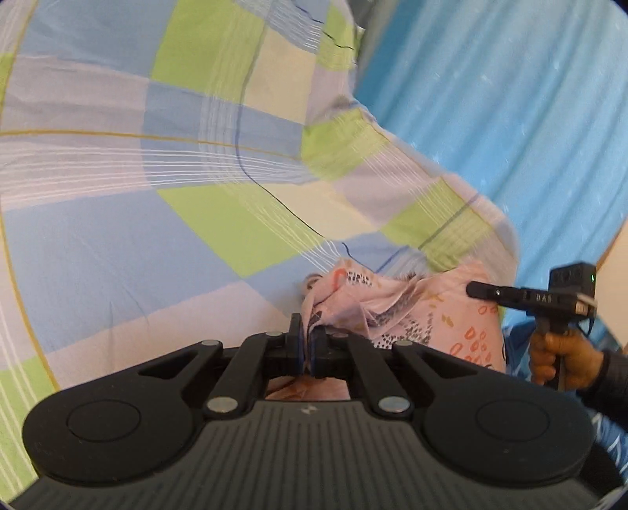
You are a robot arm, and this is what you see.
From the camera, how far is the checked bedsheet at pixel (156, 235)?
24.1 cm

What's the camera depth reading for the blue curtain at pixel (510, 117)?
59.5 cm

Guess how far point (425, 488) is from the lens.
3.5 cm

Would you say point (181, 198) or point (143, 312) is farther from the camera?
point (181, 198)

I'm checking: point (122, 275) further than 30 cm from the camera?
no

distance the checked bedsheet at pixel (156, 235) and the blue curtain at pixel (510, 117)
84.6 cm

